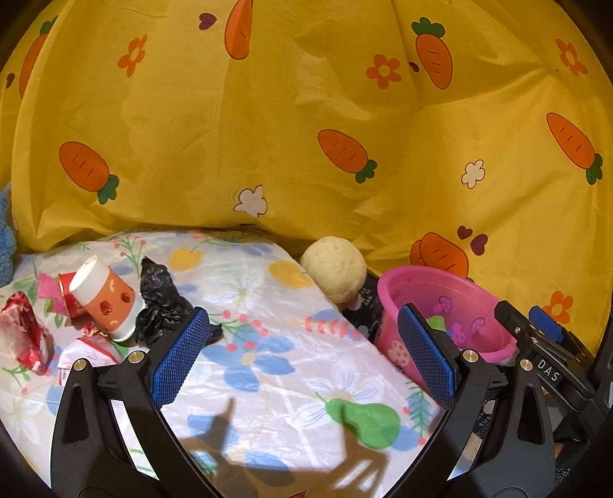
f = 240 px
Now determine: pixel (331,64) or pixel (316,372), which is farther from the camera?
Pixel (331,64)
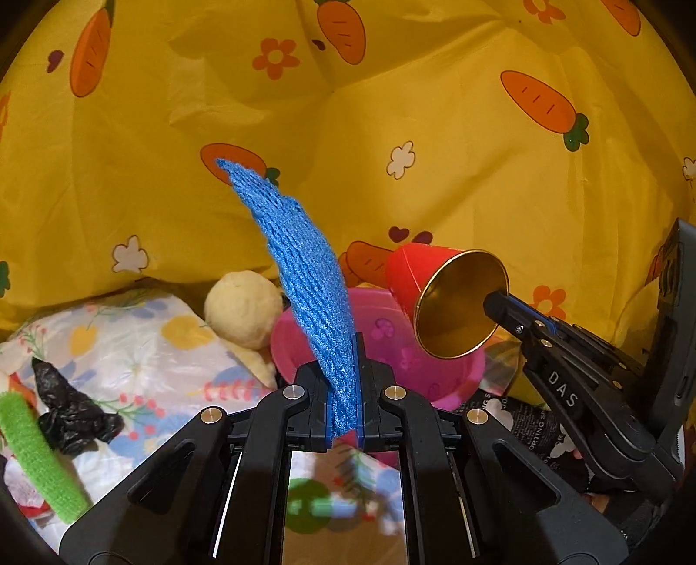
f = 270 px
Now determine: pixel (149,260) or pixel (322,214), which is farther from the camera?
Pixel (322,214)
